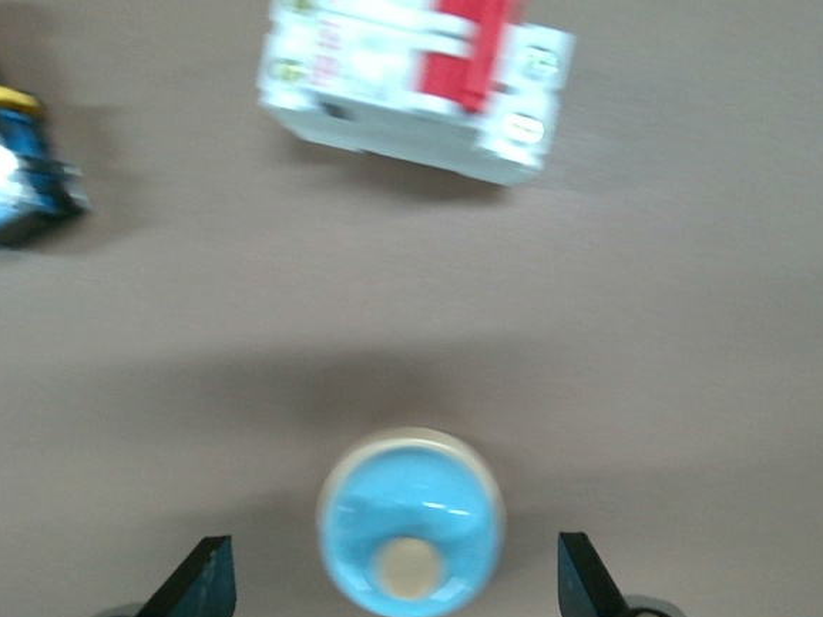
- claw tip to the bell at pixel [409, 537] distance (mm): 5
